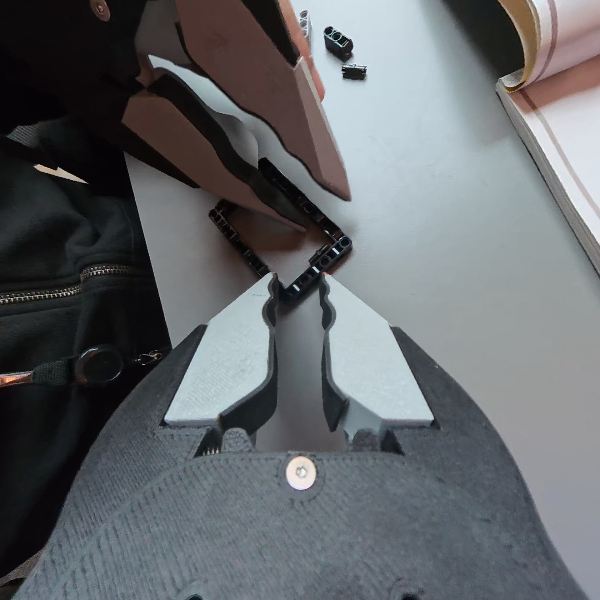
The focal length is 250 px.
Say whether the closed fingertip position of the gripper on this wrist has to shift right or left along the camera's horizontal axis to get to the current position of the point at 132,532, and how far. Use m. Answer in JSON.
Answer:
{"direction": "left", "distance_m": 0.028}

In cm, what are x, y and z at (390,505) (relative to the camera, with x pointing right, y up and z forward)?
(1.6, -3.7, 4.5)

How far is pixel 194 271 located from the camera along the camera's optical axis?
18.2cm

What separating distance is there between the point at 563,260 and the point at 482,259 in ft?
0.114

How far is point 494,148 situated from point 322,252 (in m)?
0.111

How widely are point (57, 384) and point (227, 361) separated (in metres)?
0.169

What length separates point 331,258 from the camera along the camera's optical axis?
0.154m

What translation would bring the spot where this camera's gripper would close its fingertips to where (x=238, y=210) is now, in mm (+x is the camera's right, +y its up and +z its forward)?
(-43, 49, 26)

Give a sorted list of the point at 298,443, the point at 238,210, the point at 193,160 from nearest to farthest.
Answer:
the point at 193,160, the point at 298,443, the point at 238,210

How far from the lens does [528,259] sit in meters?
0.129

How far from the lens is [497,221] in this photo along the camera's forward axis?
13.5 cm

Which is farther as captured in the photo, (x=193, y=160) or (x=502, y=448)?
(x=193, y=160)

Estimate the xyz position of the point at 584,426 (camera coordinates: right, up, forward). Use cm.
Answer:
(12.9, -5.8, 11.5)

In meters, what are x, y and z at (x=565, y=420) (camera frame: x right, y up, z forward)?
(0.123, -0.056, 0.117)

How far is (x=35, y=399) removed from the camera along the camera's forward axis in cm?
16.9

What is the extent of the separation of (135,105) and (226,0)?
0.055 metres

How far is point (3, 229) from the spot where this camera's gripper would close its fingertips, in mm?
218

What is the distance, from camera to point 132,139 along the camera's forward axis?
0.118m

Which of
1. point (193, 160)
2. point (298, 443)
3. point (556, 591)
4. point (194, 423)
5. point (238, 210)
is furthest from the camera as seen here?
point (238, 210)

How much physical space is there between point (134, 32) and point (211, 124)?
37 millimetres

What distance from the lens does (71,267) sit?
200 millimetres

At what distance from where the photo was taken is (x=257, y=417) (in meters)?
0.071

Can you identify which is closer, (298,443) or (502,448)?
(502,448)

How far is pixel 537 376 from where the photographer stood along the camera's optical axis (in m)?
0.122

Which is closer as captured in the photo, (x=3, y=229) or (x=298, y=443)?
(x=298, y=443)

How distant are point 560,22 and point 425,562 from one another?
197mm

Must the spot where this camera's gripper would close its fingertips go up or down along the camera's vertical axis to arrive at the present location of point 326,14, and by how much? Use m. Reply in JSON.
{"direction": "up", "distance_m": 0.191}
